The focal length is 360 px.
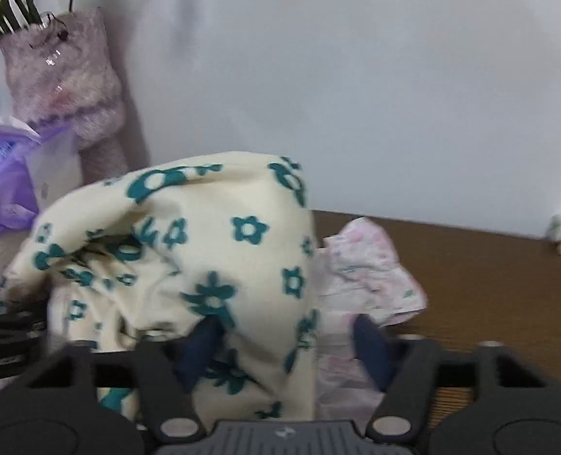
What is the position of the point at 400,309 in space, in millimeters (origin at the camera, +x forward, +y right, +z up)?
(235, 82, -57)

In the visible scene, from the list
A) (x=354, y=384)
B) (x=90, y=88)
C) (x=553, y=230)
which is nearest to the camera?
(x=354, y=384)

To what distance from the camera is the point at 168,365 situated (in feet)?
0.252

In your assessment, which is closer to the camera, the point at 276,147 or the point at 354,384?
the point at 354,384

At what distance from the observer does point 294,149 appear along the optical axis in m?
0.352

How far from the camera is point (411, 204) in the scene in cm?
34.4

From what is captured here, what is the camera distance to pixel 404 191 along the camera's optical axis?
340 mm

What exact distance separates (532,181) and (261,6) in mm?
302

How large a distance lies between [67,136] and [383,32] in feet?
1.034

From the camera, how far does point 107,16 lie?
0.322 metres

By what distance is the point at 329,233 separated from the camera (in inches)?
14.10

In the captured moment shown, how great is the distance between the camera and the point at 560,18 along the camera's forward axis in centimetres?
19.5

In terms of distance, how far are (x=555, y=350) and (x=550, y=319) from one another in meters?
0.033

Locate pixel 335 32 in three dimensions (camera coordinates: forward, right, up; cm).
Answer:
(27.7, 4.6, 16.8)

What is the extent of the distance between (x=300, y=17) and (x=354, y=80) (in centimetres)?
7.4

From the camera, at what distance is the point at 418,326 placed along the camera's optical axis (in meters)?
0.251

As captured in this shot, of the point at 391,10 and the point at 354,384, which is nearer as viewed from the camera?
the point at 354,384

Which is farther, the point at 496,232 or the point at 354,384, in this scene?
the point at 496,232

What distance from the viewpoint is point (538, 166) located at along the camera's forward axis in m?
0.275

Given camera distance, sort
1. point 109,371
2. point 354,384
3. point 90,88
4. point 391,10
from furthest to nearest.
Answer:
point 90,88
point 391,10
point 354,384
point 109,371

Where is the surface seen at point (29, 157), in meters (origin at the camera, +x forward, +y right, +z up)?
(0.261, -0.222, 0.063)

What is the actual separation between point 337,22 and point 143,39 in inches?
8.01

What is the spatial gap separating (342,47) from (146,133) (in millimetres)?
243
